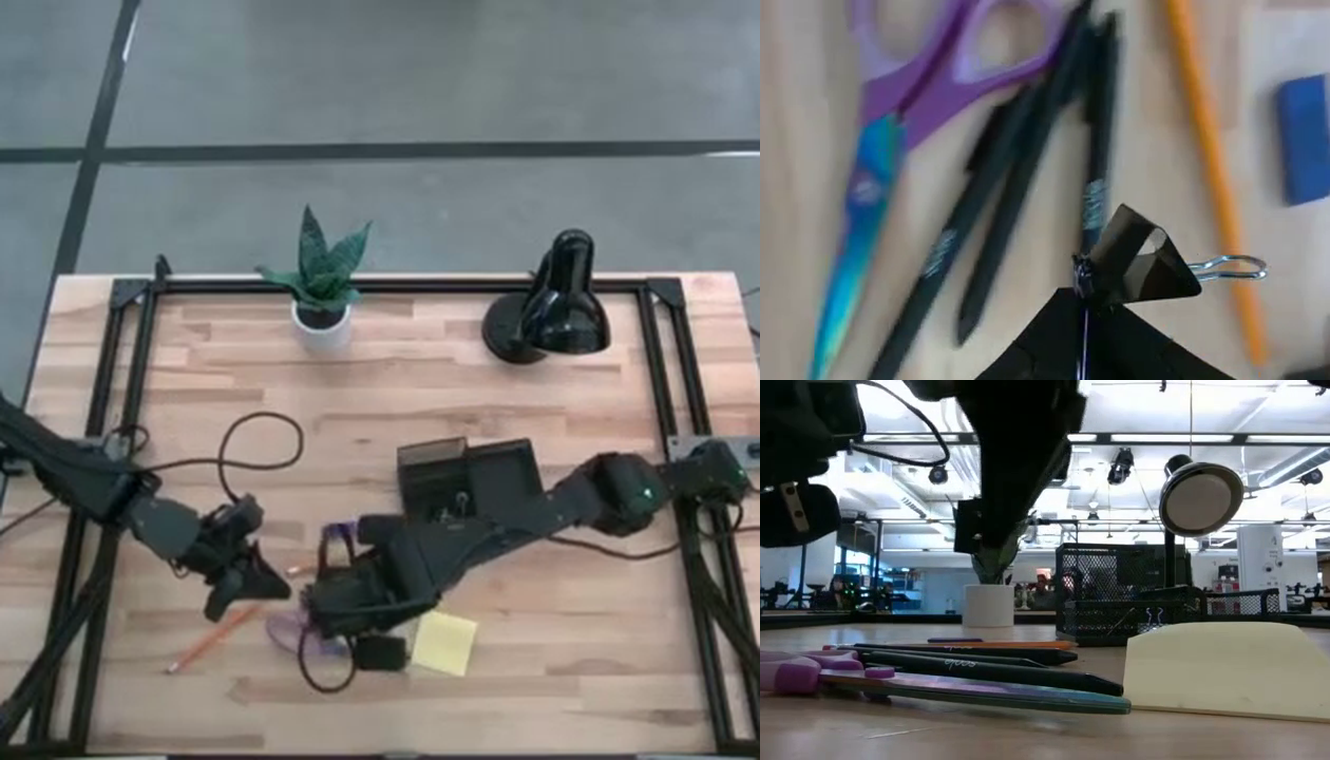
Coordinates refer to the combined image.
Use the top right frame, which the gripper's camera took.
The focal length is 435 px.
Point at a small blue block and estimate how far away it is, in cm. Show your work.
Location: (1308, 139)
Edges: (1299, 77), (1312, 201)
Size in pixels = √((1312 - 1299)² + (201 - 77)²) = 125 px
Physical size ≈ 5.0 cm
Distance = focal length · physical size / size in pixels = 435 · 5.0 / 125 = 17.4 cm
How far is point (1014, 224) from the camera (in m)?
0.170
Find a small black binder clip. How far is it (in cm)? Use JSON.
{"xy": [1140, 259], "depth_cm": 9.6}
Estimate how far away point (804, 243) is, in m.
0.168
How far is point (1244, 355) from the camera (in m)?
0.190
